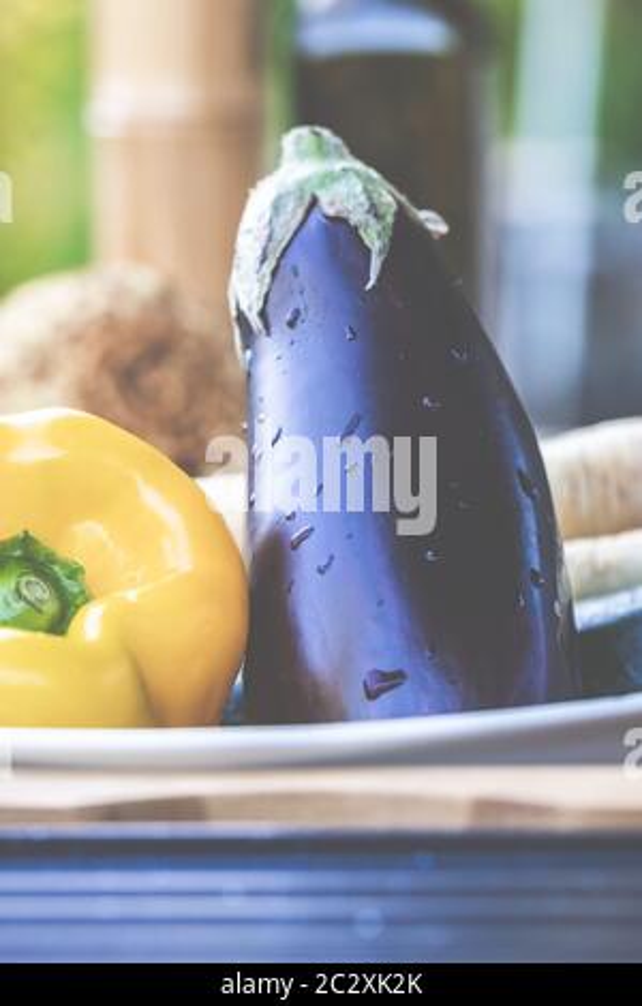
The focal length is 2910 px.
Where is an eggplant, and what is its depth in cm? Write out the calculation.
Pixel: (390, 384)
Endpoints: (309, 127), (437, 713)
Size in pixels = √((437 − 309)² + (713 − 127)²) = 600 px
Real size ≈ 17.5 cm
Depth = focal length × real size / size in pixels = 2910 × 17.5 / 600 = 84.9 cm
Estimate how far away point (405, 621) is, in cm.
83.2
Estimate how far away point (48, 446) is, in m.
0.86
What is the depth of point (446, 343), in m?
0.85
